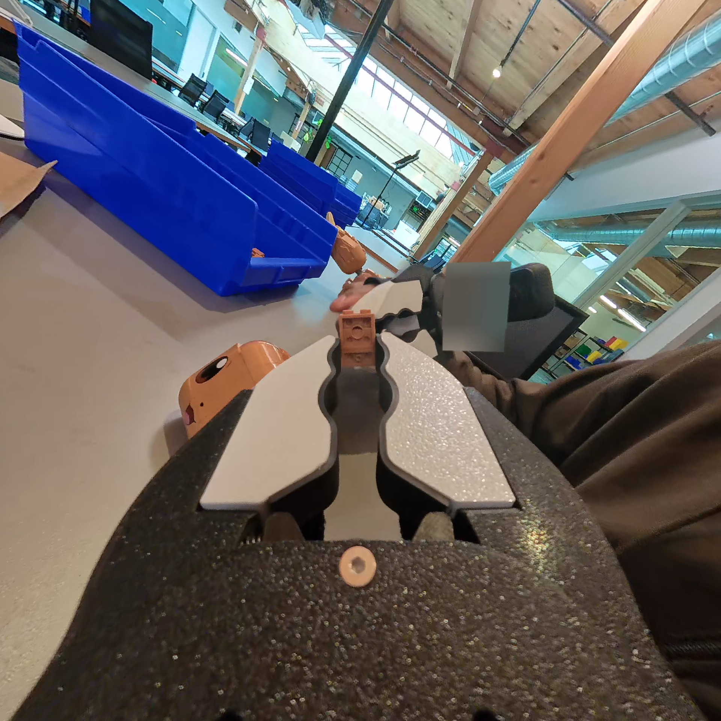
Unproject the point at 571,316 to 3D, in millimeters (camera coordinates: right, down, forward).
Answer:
(619, -128, 886)

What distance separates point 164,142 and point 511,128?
20.356 ft

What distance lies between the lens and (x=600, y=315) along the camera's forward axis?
427.8 centimetres

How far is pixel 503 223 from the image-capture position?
1.661 meters

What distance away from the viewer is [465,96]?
16.189 feet

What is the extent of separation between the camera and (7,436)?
0.415ft

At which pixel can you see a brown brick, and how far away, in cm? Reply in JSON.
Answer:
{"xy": [357, 337], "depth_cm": 13.6}

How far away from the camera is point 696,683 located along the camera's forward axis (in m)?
0.167

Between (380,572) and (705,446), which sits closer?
(380,572)

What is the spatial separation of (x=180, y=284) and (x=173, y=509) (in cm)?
28.1

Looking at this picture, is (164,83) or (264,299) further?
(164,83)

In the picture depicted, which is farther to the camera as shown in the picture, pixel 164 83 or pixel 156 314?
pixel 164 83

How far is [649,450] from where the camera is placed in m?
0.249

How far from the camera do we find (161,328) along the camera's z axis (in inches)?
8.99

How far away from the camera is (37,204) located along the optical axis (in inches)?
10.18

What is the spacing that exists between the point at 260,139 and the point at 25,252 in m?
5.084

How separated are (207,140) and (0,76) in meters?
3.925

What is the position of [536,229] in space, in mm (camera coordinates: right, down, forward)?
(2834, -2114, 4872)
